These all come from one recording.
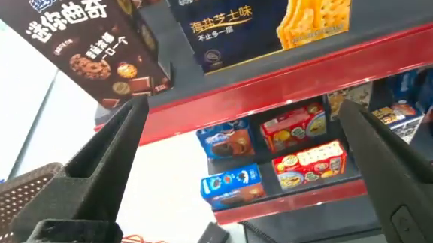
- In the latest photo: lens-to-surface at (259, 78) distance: 24.3 cm
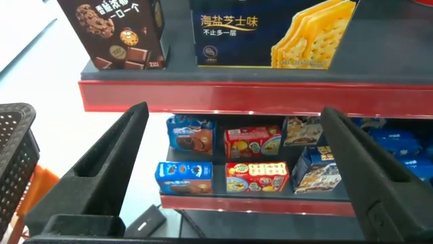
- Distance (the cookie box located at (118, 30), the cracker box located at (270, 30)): 15.4 cm
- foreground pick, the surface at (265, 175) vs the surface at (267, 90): the surface at (267, 90)
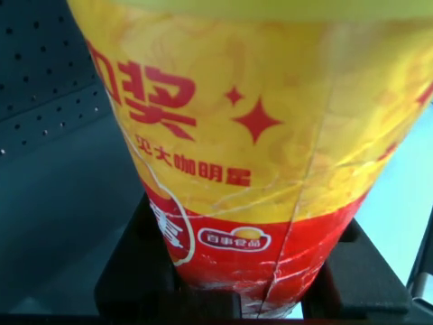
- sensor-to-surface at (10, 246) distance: 26.7 cm
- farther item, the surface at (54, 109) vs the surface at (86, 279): the surface at (54, 109)
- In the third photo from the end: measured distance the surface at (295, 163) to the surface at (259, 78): 30.3 cm
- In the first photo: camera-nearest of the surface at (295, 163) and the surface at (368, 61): the surface at (368, 61)
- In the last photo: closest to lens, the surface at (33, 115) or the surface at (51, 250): the surface at (51, 250)
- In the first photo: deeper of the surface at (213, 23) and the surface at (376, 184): the surface at (213, 23)
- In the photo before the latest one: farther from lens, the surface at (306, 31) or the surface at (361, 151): the surface at (306, 31)
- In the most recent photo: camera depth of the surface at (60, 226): 29.1 cm
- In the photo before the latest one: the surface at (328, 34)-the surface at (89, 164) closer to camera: the surface at (89, 164)
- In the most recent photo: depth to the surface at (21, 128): 31.7 cm
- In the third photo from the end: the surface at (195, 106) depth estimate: 26.0 cm
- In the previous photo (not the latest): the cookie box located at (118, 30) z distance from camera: 22.4 cm
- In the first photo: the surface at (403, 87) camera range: 52.8 cm
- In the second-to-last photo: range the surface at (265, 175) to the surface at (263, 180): 1.5 cm
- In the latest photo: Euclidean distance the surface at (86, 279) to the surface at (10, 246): 7.8 cm
